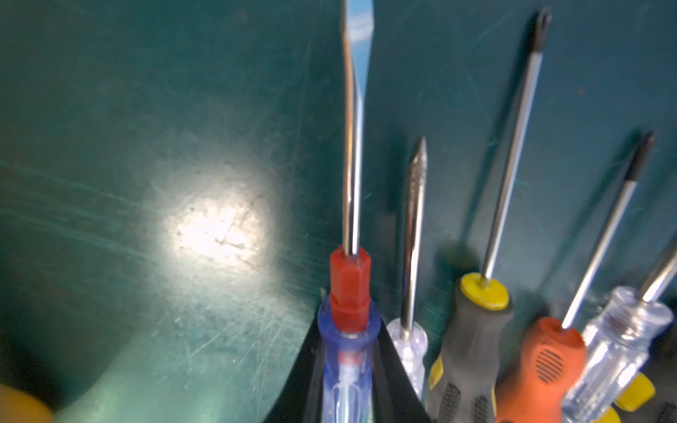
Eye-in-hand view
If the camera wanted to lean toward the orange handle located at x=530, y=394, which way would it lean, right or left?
right
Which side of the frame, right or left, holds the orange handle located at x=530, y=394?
right
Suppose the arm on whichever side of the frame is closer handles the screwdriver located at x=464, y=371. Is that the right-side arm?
yes
